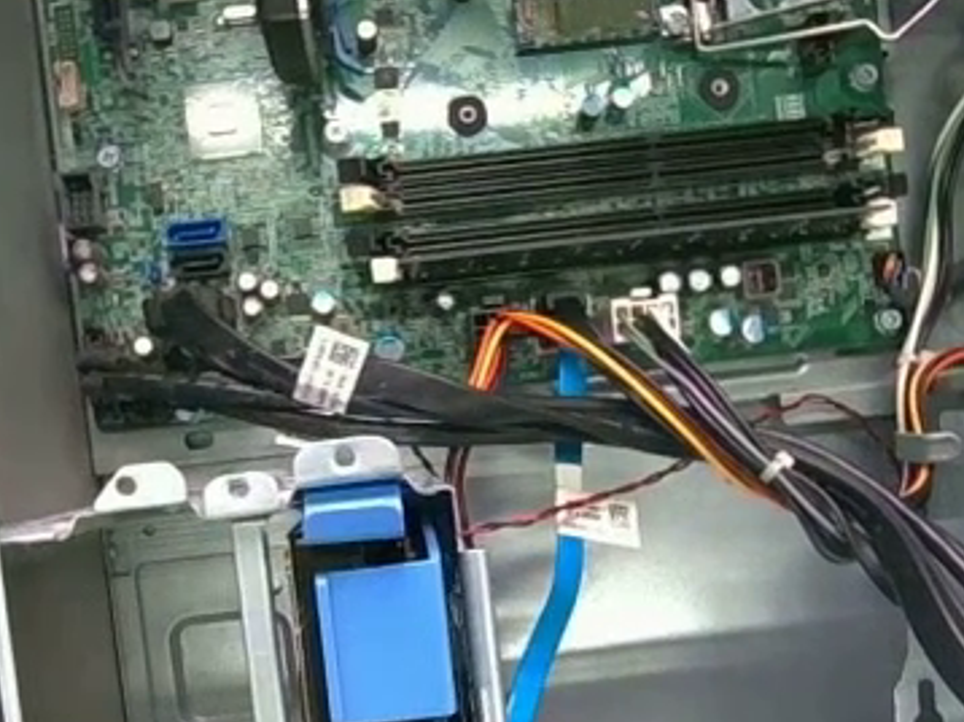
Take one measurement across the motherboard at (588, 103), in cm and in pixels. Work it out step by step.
Actual span ≈ 24.6 cm
Opposite edges: (49, 103), (887, 103)
Span in the image = 887 - 49 = 838 px
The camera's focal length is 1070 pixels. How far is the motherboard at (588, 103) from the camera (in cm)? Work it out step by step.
Depth = focal length × actual span / span in the image = 1070 × 24.6 / 838 = 31.4 cm
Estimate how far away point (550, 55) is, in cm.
31.3
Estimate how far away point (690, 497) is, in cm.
33.8
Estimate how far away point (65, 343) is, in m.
0.292
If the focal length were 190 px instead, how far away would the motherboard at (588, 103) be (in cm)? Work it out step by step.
Depth = focal length × actual span / span in the image = 190 × 24.6 / 838 = 5.6 cm
